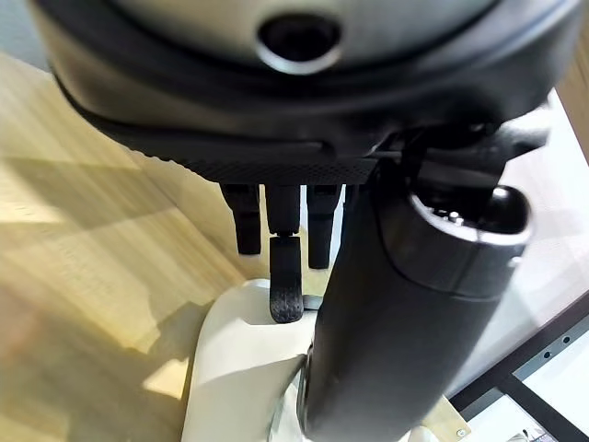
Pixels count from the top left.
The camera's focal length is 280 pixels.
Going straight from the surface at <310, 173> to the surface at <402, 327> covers 4.7 cm.
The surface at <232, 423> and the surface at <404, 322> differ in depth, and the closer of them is the surface at <404, 322>.
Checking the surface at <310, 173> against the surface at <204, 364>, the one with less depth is the surface at <310, 173>.
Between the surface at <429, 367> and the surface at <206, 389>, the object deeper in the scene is the surface at <206, 389>.
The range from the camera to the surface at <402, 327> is 6.4 cm.
